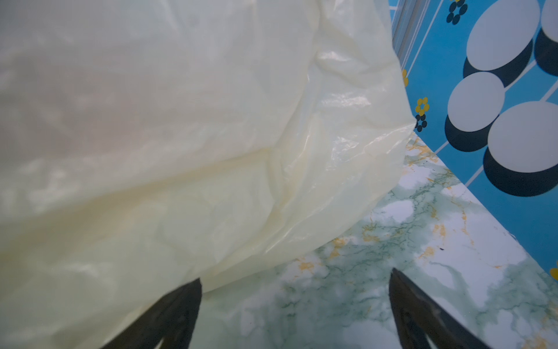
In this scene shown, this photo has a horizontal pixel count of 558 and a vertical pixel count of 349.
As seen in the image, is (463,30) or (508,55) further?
(463,30)

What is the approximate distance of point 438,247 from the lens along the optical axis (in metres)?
0.179

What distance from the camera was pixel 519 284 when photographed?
0.508 ft

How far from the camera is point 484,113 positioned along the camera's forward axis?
246mm

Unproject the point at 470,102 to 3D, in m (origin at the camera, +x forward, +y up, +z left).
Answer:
(0.262, 0.100, -0.284)

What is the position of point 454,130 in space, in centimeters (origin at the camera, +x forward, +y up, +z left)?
(29.0, 6.7, -28.4)

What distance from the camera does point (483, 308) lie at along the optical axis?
0.146 meters

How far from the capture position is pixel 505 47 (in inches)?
8.48

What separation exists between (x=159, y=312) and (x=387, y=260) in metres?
0.177

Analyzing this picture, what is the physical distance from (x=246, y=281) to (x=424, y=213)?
0.196 meters

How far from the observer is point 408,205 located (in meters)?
0.212

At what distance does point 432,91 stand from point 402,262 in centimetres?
31.0

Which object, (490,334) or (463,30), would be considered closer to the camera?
(490,334)

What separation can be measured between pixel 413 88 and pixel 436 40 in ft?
0.264

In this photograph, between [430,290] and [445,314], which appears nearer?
[445,314]

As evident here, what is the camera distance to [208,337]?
5.82 inches

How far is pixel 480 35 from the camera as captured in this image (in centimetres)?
24.1
